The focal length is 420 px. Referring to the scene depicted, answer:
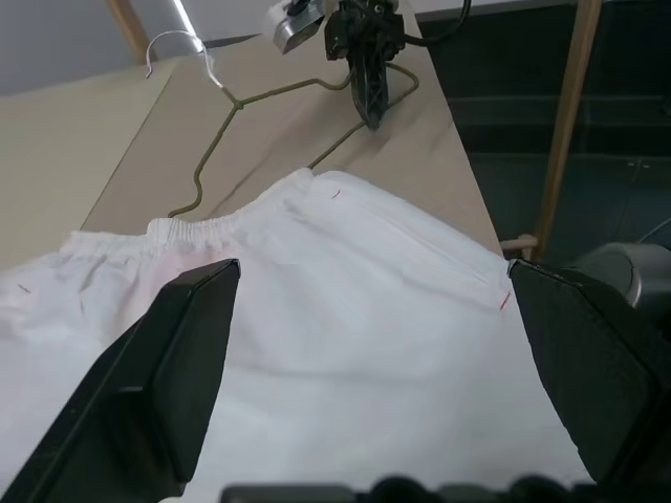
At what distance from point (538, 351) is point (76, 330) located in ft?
1.06

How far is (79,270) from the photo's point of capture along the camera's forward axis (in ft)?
1.15

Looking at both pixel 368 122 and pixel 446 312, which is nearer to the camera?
pixel 446 312

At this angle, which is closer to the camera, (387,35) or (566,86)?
(387,35)

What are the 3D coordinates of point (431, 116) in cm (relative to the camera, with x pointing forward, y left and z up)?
(40.5, -9.6, 13.6)

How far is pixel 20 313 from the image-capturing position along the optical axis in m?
0.33

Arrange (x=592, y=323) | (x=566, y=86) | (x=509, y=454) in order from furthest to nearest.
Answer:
1. (x=566, y=86)
2. (x=509, y=454)
3. (x=592, y=323)

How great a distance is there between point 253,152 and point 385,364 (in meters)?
0.29

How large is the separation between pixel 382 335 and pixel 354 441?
6.3cm

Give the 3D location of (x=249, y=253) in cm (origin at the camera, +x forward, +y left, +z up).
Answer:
(31.5, 6.5, 0.1)

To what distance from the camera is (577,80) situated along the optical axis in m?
0.73

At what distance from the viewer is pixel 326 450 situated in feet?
0.69

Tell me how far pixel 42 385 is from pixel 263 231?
189 mm

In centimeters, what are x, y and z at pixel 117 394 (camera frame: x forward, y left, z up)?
(6.0, 3.2, -2.1)

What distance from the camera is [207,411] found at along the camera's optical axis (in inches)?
3.15

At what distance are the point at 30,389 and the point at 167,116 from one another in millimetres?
389

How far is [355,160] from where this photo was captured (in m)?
0.38

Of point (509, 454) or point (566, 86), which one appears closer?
point (509, 454)

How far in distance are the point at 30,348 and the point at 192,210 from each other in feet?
0.56

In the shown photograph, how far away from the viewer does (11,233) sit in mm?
444

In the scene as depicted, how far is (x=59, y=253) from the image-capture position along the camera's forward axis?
36.5 centimetres

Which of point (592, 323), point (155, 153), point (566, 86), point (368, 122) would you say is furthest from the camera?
point (566, 86)

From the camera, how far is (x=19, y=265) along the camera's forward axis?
1.273ft
